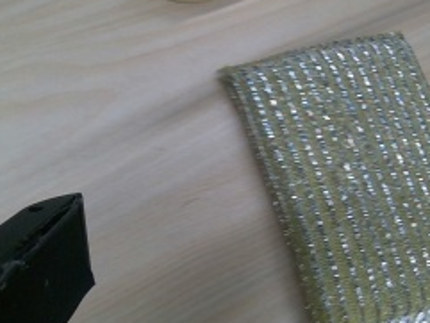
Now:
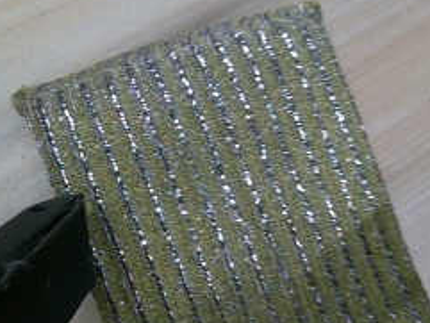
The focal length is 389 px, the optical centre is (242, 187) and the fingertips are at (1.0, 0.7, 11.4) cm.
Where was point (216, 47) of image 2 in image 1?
[347, 50]
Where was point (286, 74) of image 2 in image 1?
[390, 68]
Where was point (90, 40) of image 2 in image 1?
[261, 43]
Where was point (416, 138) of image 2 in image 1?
out of view
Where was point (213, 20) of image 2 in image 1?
[337, 38]
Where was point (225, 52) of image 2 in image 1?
[354, 54]
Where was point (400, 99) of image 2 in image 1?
out of view
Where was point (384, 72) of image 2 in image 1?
out of view
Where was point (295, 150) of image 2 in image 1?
[399, 114]
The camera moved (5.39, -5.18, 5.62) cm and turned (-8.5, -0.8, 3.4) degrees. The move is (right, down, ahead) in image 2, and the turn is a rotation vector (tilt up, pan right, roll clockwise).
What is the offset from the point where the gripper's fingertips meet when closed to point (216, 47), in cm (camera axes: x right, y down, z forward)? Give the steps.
Match in image 1: (347, 50)
Lens distortion: small
With the camera's turn undone = (347, 50) rotated by (8.5, 0.8, -3.4) degrees = (350, -26)
Parallax in x = 350 − 216 = 134 px
Pixels from centre = 350 − 242 = 108 px
Depth = (focal length × move right − pixels from centre × move ahead) ÷ parallax = (389 × 5.39 − 108 × 5.62) ÷ 134 = (2096.71 − 606.96) ÷ 134 = 1489.75 ÷ 134 = 11.1 cm
Right of the camera = (x − centre x) × depth ÷ focal length = (216 − 242) × 11.1 ÷ 389 = -0.7 cm
Down from the camera = (y − centre y) × depth ÷ focal length = (47 − 187) × 11.1 ÷ 389 = -4.0 cm
From the fingertips = (right, down, depth) − fingertips = (-0.7, -4.0, 11.1) − (1.0, 0.7, 11.4) = (-1.7, -4.7, -0.3) cm
Would closing now pinch that exact spot? no
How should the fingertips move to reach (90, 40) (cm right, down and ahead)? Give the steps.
Match in image 1: (261, 43)
Lens distortion: small
With the camera's turn undone = (261, 43) rotated by (8.5, 0.8, -3.4) degrees = (257, -28)
Parallax in x = 257 − 90 = 167 px
Pixels from centre = 257 − 242 = 15 px
Depth = (focal length × move right − pixels from centre × move ahead) ÷ parallax = (389 × 5.39 − 15 × 5.62) ÷ 167 = (2096.71 − 84.3) ÷ 167 = 2012.41 ÷ 167 = 12.1 cm
Right of the camera = (x − centre x) × depth ÷ focal length = (90 − 242) × 12.1 ÷ 389 = -4.7 cm
Down from the camera = (y − centre y) × depth ÷ focal length = (40 − 187) × 12.1 ÷ 389 = -4.6 cm
From the fingertips = (right, down, depth) − fingertips = (-4.7, -4.6, 12.1) − (1.0, 0.7, 11.4) = (-5.7, -5.3, 0.7) cm
Would closing now pinch that exact spot? no
